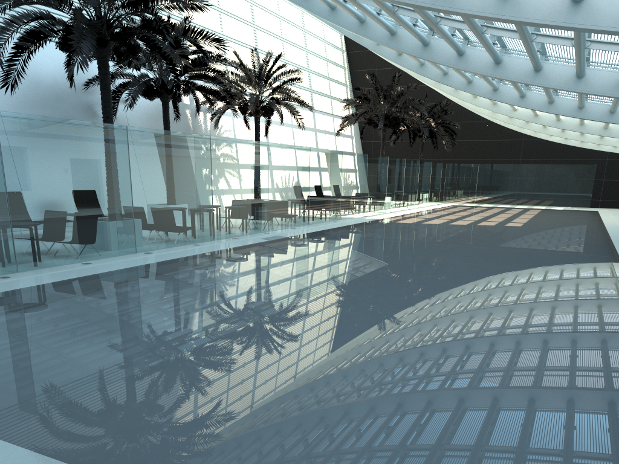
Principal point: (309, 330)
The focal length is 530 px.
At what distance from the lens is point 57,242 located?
983cm

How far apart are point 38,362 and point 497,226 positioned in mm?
18737

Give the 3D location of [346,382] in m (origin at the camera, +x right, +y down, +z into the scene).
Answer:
(0.33, 0.47, 4.71)

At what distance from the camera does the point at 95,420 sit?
154 inches

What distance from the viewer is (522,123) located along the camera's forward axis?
2905cm

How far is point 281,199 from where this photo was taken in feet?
55.8

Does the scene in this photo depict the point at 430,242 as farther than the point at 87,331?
Yes

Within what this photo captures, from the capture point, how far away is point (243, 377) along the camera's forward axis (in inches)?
188

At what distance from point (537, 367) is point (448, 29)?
986 cm

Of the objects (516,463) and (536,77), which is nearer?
(516,463)

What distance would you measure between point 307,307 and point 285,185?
10.7m

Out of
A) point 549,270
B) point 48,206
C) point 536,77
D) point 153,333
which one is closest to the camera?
point 153,333

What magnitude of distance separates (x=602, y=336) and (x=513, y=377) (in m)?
2.09

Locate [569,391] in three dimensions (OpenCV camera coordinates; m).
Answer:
(2.27, 0.54, 4.60)

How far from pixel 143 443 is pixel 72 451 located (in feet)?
1.46

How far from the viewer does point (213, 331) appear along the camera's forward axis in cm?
615

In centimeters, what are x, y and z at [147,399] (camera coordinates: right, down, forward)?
(-132, 56, 430)

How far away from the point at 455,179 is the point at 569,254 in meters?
25.0

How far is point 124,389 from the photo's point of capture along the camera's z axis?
4.48m

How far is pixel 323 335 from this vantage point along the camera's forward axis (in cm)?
609

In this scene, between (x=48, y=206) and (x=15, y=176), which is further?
(x=48, y=206)

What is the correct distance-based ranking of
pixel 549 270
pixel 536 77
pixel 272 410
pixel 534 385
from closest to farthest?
pixel 272 410
pixel 534 385
pixel 549 270
pixel 536 77

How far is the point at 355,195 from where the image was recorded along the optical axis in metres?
22.5
